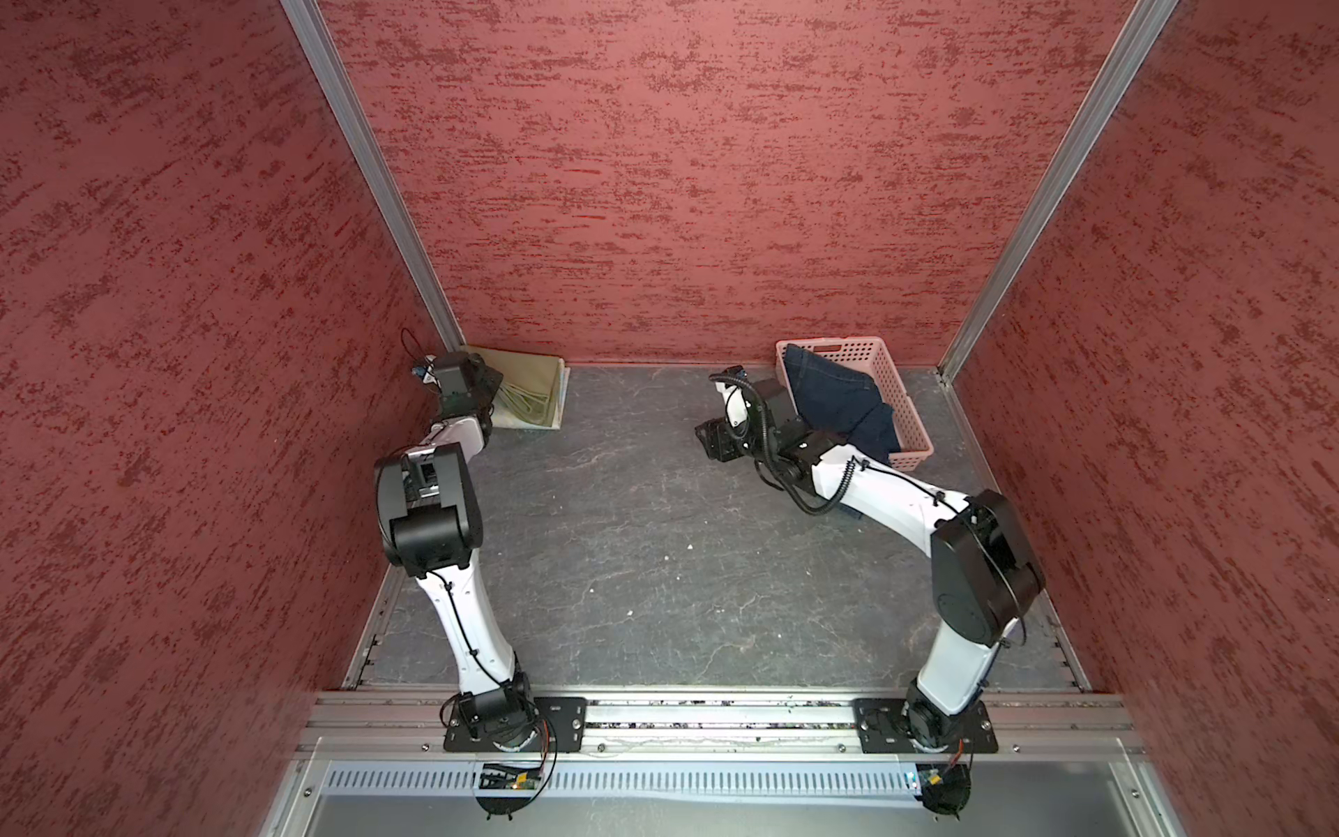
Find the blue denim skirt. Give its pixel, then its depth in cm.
(823, 384), 117.4 cm
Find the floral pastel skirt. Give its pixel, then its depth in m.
(566, 372), 1.218 m
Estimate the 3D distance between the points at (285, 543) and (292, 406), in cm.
19.1
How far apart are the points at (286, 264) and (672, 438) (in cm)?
71.2
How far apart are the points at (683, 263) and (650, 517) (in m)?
0.520
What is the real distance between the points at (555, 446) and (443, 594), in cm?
53.0
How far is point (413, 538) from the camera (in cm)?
55.4
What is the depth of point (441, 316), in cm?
112.5
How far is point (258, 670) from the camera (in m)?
0.663
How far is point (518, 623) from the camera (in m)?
0.854
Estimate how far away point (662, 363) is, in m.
1.278
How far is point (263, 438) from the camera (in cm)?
67.2
